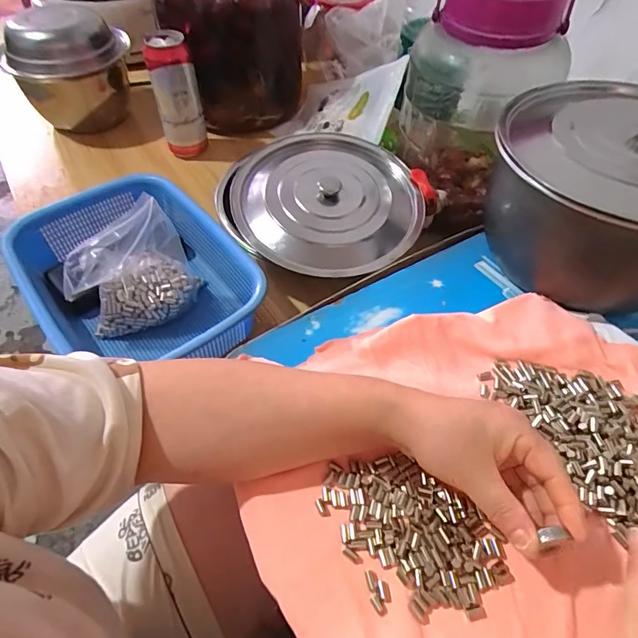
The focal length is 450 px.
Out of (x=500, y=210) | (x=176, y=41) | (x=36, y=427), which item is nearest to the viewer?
(x=36, y=427)

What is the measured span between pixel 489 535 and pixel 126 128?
861mm

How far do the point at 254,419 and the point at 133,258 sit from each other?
28.1 centimetres

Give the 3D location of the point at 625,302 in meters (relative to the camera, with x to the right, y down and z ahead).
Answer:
(0.283, -0.015, 0.412)

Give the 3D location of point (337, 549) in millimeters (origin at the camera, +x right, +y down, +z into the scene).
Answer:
(13, 156, 303)

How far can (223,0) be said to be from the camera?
60.7 centimetres

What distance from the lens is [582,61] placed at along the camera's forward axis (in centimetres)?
57.8

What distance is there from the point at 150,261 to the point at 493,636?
17.67 inches

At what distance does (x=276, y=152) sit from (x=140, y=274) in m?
0.23

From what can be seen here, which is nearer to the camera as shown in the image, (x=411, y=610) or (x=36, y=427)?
(x=36, y=427)

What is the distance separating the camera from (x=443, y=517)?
311 millimetres

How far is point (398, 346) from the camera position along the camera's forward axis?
0.40 metres

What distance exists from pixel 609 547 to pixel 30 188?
2.634ft

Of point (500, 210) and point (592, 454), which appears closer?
point (592, 454)

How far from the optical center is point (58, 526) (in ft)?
0.92

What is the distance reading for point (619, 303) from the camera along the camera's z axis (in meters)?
0.41

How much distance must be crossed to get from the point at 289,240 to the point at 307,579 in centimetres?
32.6

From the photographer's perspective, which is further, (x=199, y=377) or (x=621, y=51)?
(x=621, y=51)

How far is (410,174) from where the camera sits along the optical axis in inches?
21.85

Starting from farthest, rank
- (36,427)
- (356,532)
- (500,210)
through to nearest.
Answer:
(500,210)
(356,532)
(36,427)

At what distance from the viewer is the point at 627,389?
0.38 metres

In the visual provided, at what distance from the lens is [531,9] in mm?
423

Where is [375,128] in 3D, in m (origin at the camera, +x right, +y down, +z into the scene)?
(0.077, -0.262, 0.616)
